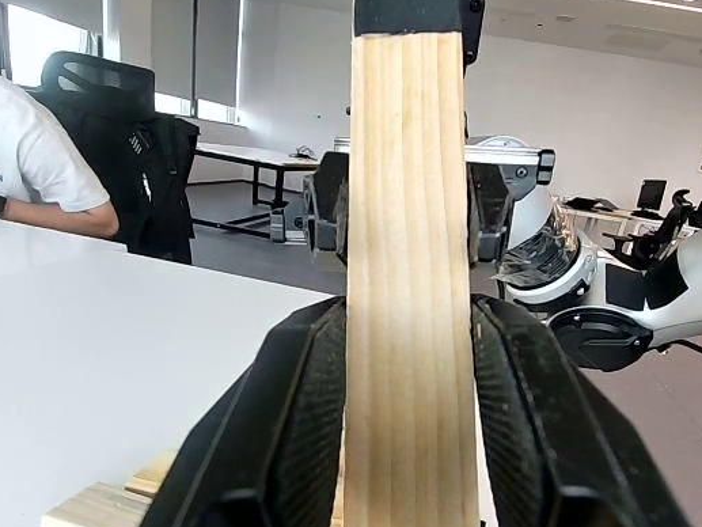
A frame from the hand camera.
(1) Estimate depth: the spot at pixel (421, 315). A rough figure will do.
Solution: 9 cm
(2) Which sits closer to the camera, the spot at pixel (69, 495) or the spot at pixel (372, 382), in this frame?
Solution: the spot at pixel (372, 382)
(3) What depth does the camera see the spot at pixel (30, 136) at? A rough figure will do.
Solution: 95 cm
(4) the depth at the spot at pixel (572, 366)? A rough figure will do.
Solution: 6 cm
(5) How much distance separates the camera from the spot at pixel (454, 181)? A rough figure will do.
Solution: 10 cm
